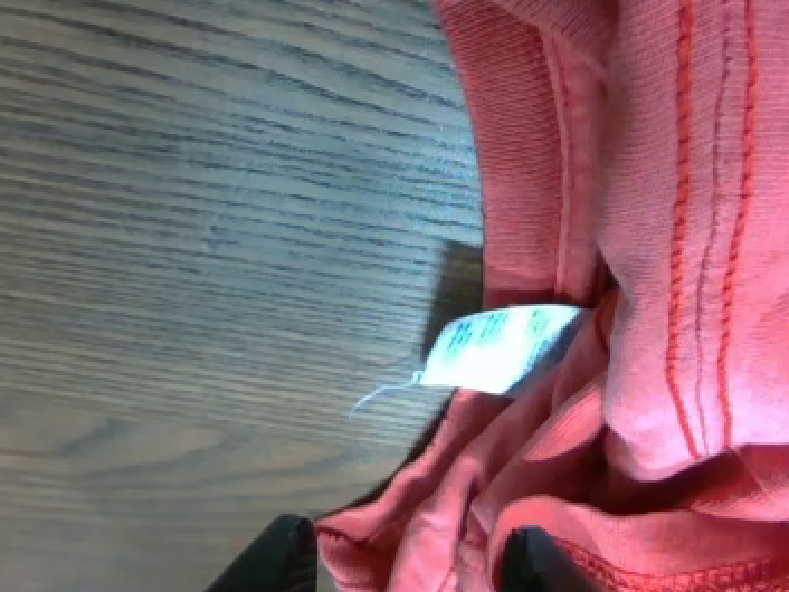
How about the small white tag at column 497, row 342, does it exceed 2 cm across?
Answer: yes
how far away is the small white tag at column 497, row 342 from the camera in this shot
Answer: Roughly 154 mm.
